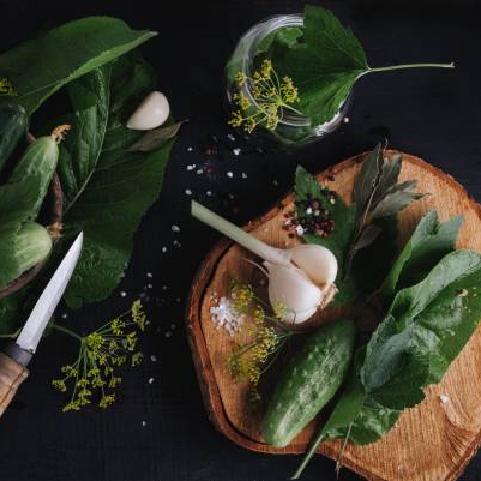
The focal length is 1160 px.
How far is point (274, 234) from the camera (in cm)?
89.1
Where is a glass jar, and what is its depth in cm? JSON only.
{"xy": [288, 120], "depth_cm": 86.6}
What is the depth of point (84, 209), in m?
0.889
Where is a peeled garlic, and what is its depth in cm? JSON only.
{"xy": [286, 270], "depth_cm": 85.6}
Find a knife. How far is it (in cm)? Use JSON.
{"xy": [0, 377], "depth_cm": 83.1}
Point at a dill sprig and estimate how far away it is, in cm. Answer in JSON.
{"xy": [102, 360], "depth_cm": 86.7}
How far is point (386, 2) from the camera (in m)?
0.954
